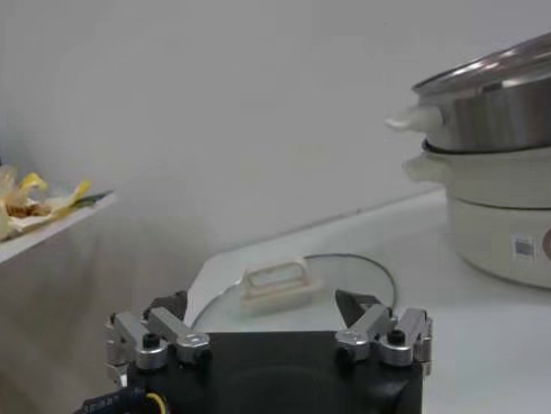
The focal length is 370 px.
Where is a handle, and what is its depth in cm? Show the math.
Location: (421, 118)
Endpoints: (386, 119), (443, 119)
Size in the image = 443 − 386 = 57 px
Actual size ≈ 6.5 cm
Depth = focal length × actual size ÷ size in the image = 370 × 6.5 ÷ 57 = 42.2 cm
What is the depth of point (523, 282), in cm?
37.1
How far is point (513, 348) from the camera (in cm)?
31.5
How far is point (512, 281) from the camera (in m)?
0.393
